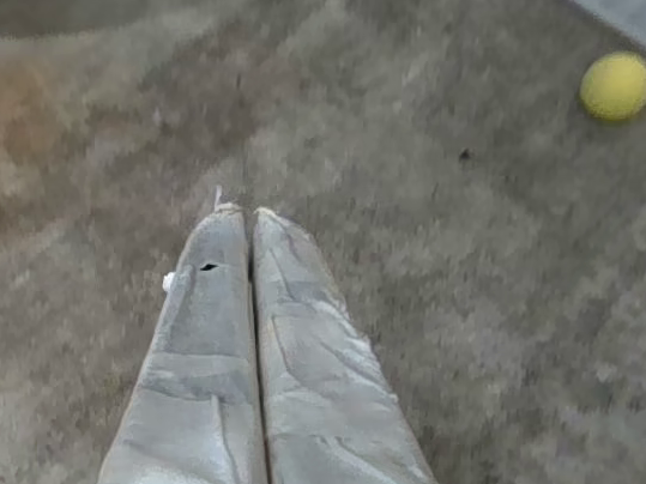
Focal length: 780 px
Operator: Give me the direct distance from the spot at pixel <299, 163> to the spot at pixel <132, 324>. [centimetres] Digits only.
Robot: 24.5
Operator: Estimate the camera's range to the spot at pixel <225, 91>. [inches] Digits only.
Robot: 33.5
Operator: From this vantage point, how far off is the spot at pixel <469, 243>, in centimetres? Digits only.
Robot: 81.2
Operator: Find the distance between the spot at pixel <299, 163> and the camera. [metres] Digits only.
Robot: 0.825
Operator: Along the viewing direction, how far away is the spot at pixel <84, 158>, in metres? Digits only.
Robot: 0.789
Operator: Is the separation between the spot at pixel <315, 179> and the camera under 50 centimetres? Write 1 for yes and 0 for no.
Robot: 0
